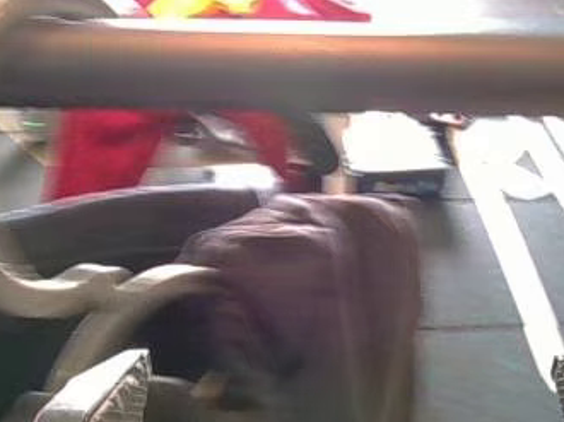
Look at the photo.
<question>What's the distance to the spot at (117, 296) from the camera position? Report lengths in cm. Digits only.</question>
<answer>13.7</answer>
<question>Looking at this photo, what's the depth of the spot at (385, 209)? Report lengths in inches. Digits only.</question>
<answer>7.5</answer>
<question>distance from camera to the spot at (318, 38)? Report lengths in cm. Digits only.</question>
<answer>18.3</answer>
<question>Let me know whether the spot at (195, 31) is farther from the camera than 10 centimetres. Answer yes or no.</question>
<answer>yes</answer>
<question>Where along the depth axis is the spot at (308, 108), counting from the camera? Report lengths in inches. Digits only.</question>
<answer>7.3</answer>
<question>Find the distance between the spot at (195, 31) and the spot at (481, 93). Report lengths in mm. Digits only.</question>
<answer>76</answer>
